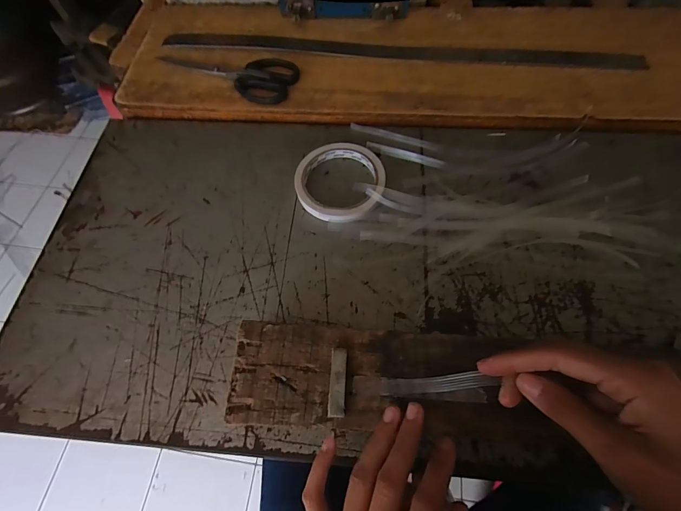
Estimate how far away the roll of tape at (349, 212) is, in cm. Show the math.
Endpoints: (293, 182), (386, 182)
Real size: about 9.9 cm
Apparent size = 386 - 293 = 93 px
Focal length: about 330 px
Depth = focal length * real size / apparent size = 330 * 9.9 / 93 = 35.1 cm
